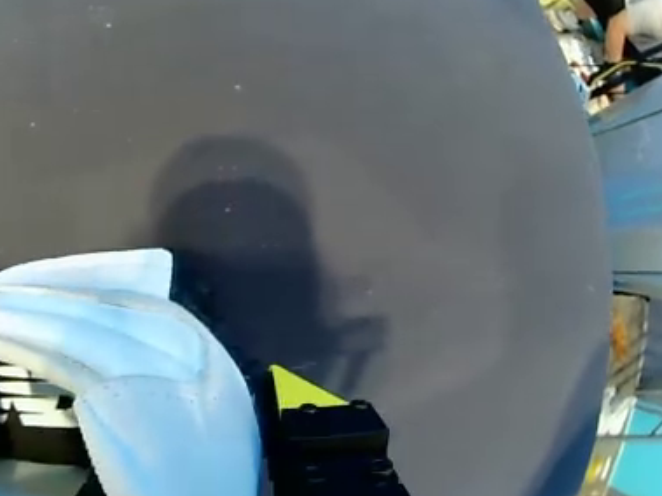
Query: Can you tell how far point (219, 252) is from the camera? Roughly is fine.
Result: 15 cm.
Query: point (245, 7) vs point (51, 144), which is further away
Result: Point (245, 7).
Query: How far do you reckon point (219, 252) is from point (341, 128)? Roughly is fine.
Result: 8 cm.
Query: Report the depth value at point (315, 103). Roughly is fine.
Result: 16 cm.
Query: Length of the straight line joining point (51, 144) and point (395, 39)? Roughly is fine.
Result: 18 cm.
